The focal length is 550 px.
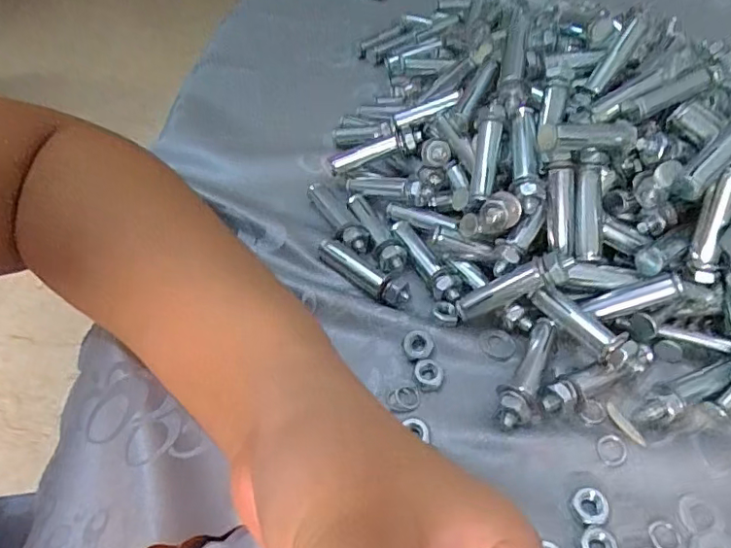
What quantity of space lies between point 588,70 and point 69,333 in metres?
1.161

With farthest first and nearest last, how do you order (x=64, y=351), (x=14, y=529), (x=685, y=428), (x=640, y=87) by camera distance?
(x=64, y=351)
(x=14, y=529)
(x=640, y=87)
(x=685, y=428)

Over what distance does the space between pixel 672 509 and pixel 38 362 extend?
47.32 inches

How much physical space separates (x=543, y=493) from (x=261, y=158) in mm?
239

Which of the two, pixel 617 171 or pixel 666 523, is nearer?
pixel 666 523

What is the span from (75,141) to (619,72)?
27.1cm

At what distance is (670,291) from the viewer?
0.756ft

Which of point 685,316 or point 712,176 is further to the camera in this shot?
point 685,316

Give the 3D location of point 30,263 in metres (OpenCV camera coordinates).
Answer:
(-0.156, -0.005, 0.256)

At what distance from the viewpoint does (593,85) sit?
275 mm

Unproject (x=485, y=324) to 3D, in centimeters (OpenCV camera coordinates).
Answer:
(5.6, 2.3, 25.5)

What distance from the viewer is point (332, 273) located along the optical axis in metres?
0.278

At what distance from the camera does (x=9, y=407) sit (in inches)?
41.59

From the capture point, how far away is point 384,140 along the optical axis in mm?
306

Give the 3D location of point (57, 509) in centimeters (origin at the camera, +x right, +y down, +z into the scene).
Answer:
(-11.8, 9.1, 21.1)

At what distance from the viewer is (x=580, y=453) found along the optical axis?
217 millimetres

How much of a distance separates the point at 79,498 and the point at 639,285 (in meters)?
0.245

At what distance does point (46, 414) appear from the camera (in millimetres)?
1052

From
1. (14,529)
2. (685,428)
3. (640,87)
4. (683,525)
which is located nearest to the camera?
(683,525)

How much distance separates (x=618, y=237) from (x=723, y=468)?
10.5cm

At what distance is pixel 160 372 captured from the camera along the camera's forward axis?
20.7 cm

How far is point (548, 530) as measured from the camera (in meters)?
0.202

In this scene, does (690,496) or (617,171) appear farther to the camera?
(617,171)
